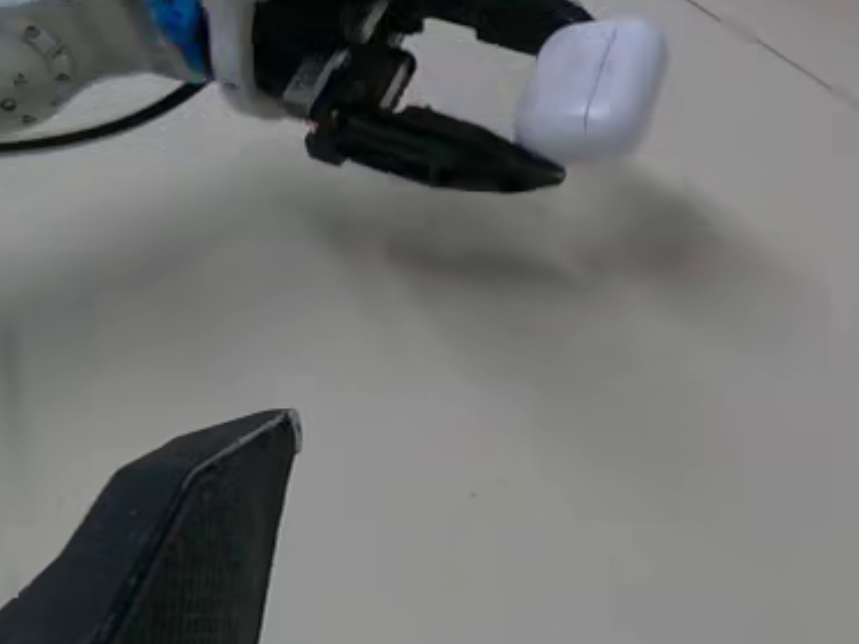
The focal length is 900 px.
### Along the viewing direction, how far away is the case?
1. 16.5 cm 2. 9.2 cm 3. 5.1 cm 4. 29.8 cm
4.

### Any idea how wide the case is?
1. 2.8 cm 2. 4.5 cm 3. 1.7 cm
2.

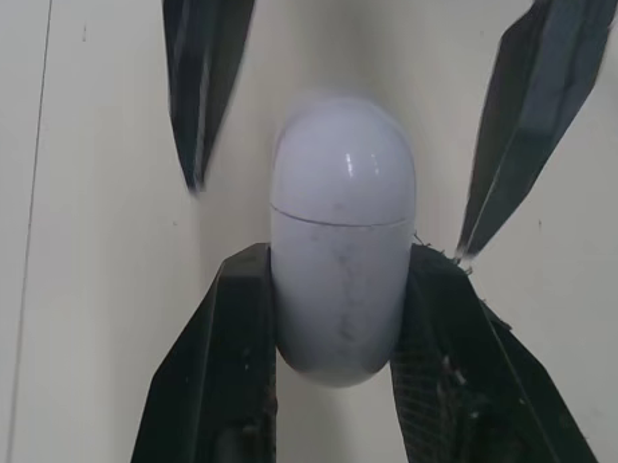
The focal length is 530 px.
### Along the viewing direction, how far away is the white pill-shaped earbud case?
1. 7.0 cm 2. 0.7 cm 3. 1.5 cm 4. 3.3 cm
1.

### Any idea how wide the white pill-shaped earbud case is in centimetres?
2.0 cm

